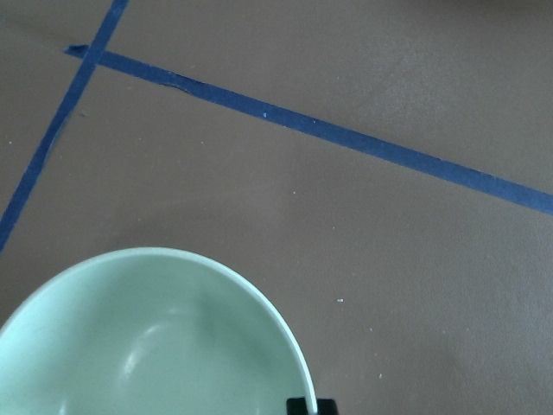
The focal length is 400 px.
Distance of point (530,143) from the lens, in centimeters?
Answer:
20.8 centimeters
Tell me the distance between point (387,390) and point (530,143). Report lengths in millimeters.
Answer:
146 millimeters
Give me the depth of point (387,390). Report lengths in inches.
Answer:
7.5 inches
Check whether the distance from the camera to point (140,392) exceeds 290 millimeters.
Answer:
No
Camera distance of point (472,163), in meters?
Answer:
0.209 meters
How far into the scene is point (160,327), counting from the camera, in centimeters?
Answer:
19.3 centimeters
